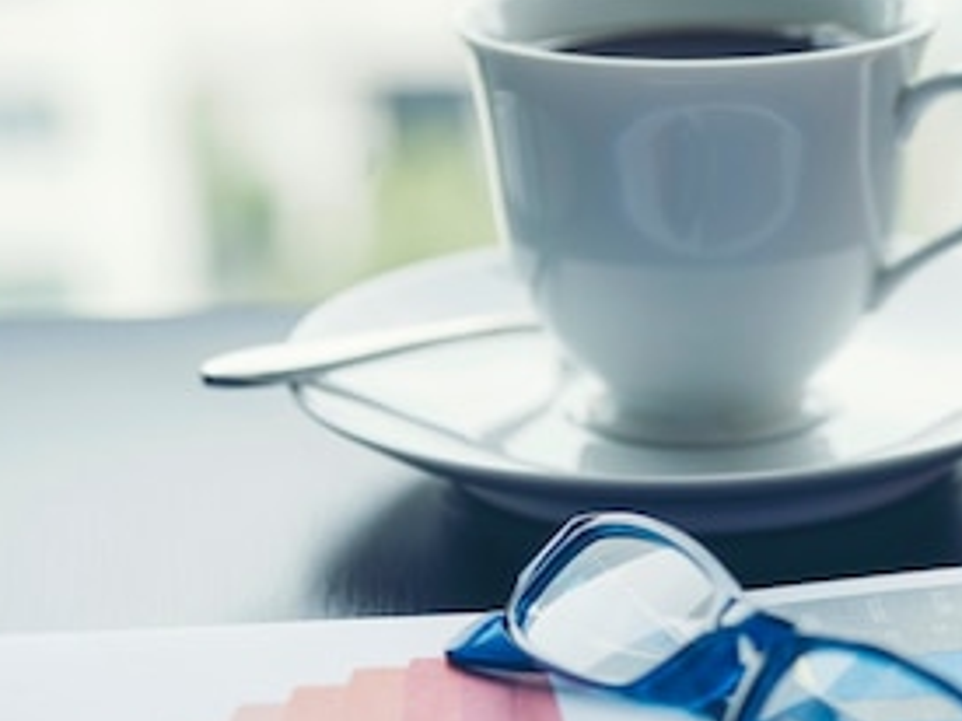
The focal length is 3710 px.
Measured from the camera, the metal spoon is 74.5 cm away.
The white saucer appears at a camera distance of 68.8 cm.
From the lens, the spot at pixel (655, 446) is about 73.2 cm away.
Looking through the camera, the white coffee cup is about 70.5 cm away.
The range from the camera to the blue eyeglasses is 60.0 cm.
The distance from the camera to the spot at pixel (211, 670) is 63.5 cm.
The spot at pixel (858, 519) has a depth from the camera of 71.1 cm.
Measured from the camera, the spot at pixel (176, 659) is 63.8 cm away.
